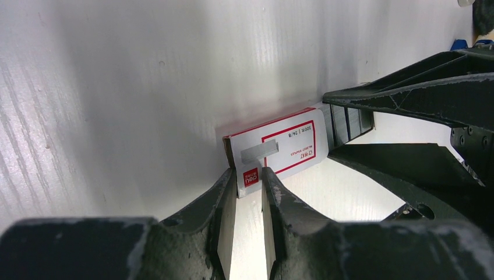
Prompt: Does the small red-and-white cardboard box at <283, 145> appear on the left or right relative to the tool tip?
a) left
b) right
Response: b

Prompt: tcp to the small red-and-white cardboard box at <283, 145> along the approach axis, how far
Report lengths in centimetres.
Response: 1.4 cm

